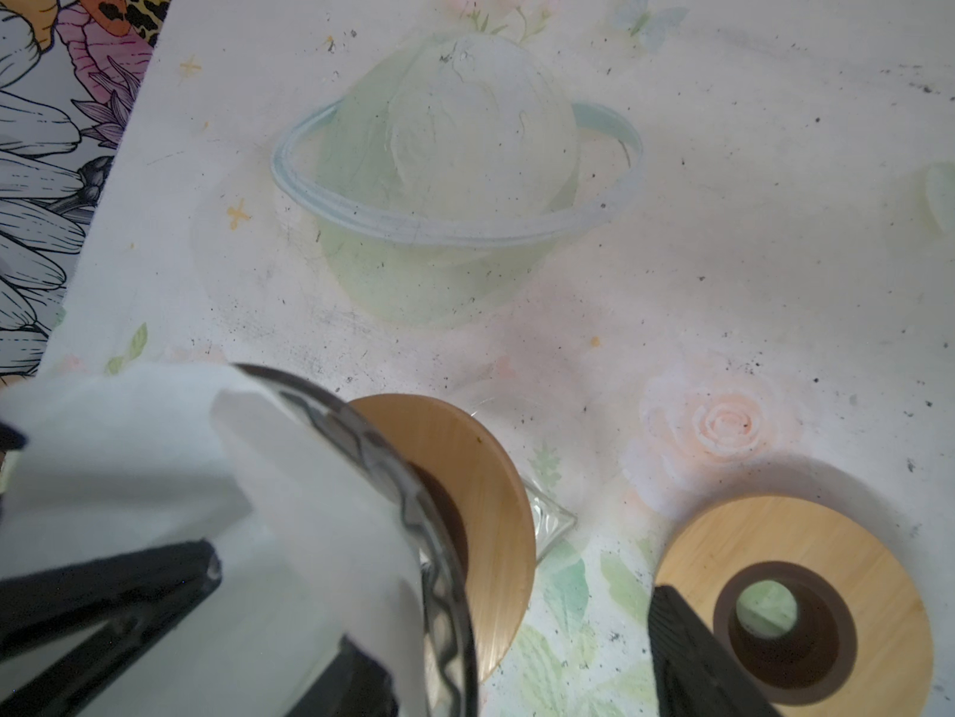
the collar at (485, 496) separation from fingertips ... 1.6 inches
